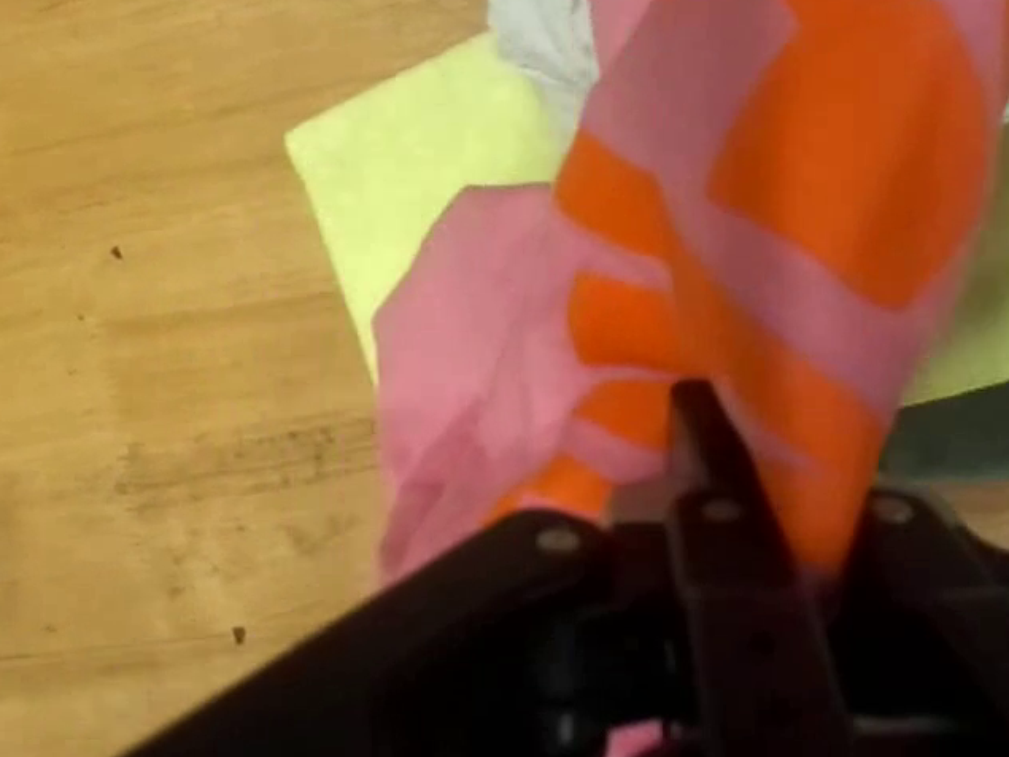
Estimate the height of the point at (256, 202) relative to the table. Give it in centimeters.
0.0 cm

